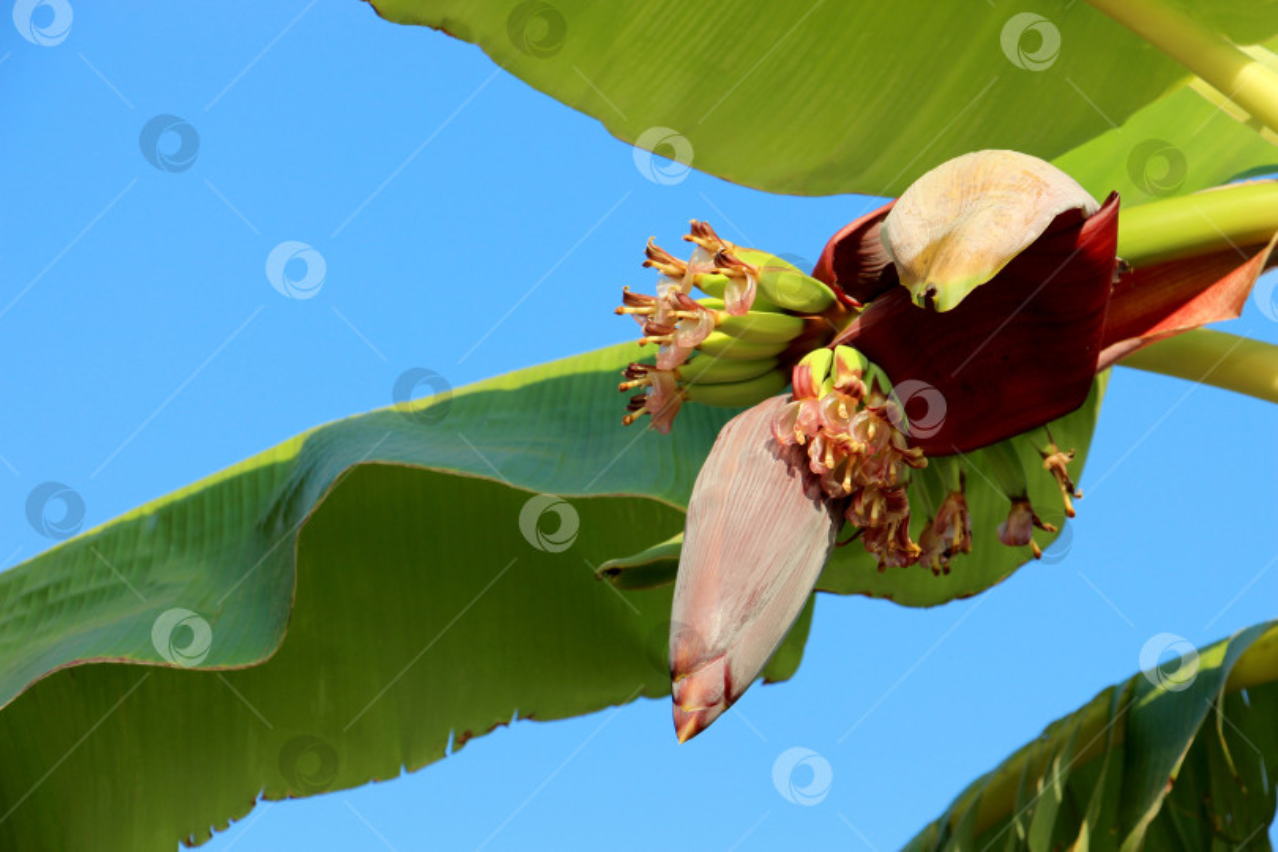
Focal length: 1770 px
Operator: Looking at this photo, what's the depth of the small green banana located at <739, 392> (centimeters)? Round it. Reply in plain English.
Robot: Looking through the camera, the small green banana located at <739, 392> is about 119 centimeters away.
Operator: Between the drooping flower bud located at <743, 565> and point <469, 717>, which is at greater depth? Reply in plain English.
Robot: Of the drooping flower bud located at <743, 565> and point <469, 717>, the camera is farther from point <469, 717>.
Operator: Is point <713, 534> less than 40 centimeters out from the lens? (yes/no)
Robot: No.
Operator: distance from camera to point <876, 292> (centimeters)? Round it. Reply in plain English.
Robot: Measured from the camera, point <876, 292> is 114 centimeters away.
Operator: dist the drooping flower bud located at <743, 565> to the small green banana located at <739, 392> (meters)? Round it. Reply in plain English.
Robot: Going straight from the drooping flower bud located at <743, 565> to the small green banana located at <739, 392> covers 0.23 meters.
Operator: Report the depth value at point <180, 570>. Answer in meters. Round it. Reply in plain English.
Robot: From where the picture was taken, point <180, 570> is about 1.47 meters away.
